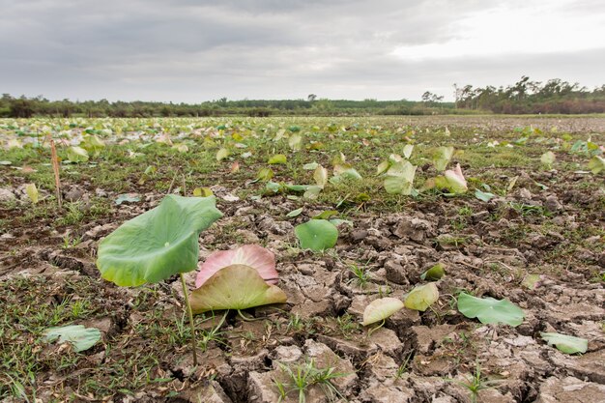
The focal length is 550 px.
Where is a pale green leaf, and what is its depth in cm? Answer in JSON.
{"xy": [490, 309], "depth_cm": 133.3}
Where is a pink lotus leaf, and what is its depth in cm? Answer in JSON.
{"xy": [240, 258], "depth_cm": 142.4}
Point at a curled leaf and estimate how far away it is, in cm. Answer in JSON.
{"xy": [235, 291], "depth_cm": 131.4}
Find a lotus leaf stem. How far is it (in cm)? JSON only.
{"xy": [190, 318], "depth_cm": 113.6}
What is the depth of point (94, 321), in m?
1.341
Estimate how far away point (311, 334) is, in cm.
129.0
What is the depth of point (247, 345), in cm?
124.8
